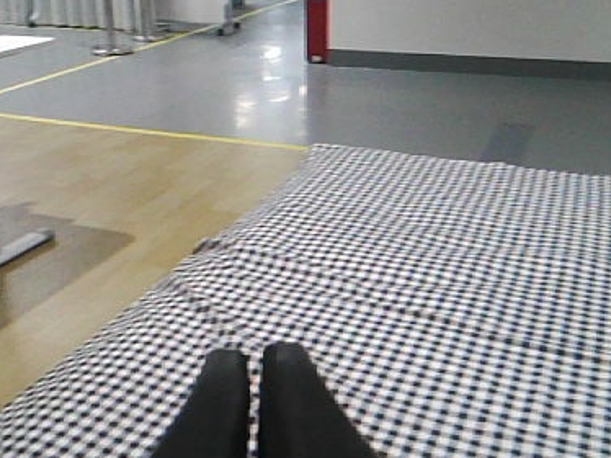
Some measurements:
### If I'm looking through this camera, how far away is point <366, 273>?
1.251 metres or so.

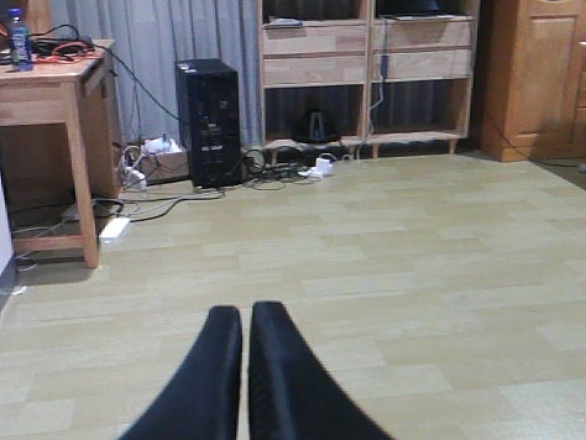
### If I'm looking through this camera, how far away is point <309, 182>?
3.170 metres or so.

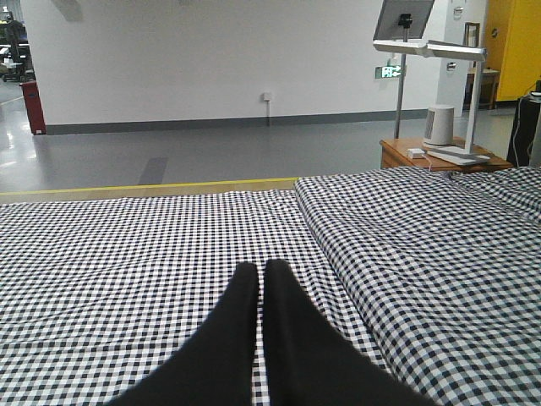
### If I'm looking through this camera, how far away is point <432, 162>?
1.713 metres or so.

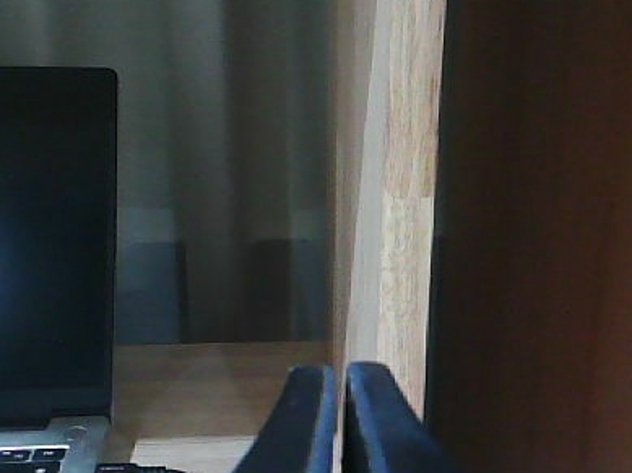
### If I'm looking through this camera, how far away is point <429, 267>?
0.280 metres or so.

